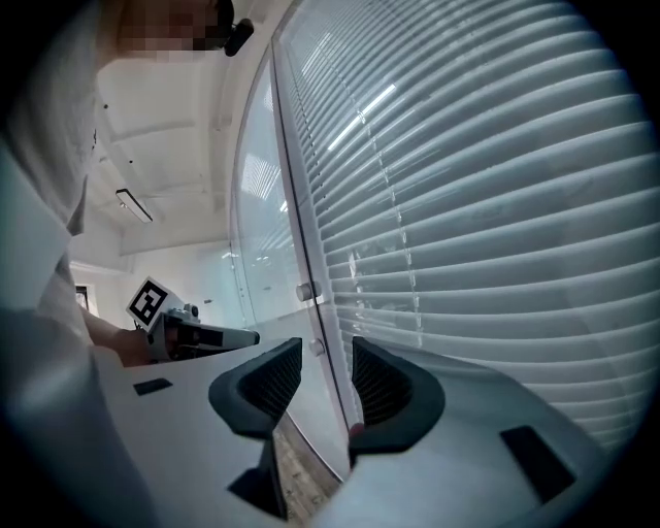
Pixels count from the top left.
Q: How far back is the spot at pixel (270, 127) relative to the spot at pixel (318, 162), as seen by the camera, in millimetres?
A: 138 mm.
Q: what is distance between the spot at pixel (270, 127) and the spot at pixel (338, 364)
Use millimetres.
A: 658 mm.
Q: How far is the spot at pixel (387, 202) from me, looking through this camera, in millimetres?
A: 159 mm.
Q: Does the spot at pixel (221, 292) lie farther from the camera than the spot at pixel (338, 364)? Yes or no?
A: Yes.
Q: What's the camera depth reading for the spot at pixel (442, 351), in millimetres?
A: 126 mm.
